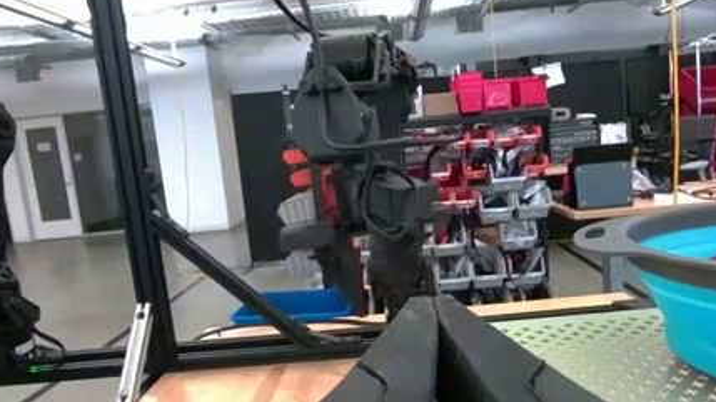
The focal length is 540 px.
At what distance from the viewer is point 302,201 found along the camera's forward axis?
2.958m

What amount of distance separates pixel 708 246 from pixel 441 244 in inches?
81.34

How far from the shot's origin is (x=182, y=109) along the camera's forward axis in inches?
213.85

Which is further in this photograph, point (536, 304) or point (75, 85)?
point (75, 85)

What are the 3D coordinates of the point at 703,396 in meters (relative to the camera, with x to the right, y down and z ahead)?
(0.185, 0.104, 0.275)

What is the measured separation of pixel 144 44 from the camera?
5.329 meters

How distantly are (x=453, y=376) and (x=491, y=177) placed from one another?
2356 mm

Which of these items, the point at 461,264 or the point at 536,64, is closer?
the point at 461,264

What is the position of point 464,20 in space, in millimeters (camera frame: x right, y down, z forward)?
(1015, -1700, 5134)

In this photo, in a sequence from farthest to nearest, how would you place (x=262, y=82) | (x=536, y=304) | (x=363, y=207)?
(x=262, y=82) → (x=536, y=304) → (x=363, y=207)

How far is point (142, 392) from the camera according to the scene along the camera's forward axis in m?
0.730

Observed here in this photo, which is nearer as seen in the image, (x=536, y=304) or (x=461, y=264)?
(x=536, y=304)

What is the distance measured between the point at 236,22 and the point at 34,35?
6.069ft

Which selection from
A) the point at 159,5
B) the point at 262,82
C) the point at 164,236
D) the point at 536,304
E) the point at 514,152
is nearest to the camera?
the point at 164,236

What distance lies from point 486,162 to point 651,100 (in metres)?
3.020

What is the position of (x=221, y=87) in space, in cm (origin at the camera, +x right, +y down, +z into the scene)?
(-135.5, -112.3, 545.4)

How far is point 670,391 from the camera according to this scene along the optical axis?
285 mm

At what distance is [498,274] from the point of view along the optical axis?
97.29 inches

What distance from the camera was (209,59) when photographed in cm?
540.3

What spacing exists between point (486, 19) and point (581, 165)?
3.165 metres

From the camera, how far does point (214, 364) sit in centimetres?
78.8

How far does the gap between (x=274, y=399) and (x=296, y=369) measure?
0.291 ft

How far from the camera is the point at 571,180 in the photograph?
7.817ft
